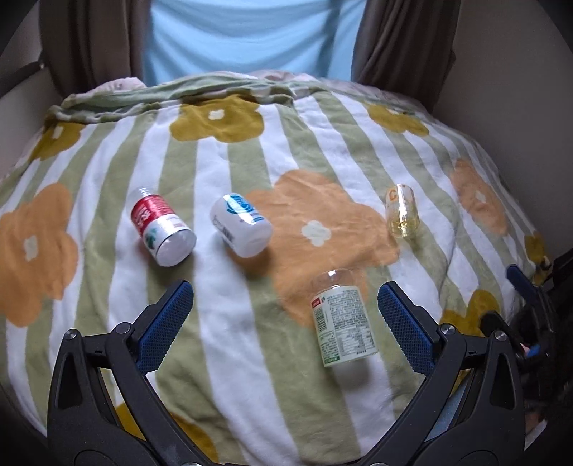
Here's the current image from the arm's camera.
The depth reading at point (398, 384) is 19 cm.
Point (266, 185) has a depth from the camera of 39 cm.
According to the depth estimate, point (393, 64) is 85 cm from the camera.
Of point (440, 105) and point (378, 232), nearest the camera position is point (378, 232).
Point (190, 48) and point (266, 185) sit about 91 cm from each other.
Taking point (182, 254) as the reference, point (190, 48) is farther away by 46 cm.
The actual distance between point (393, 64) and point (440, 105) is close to 40 cm.
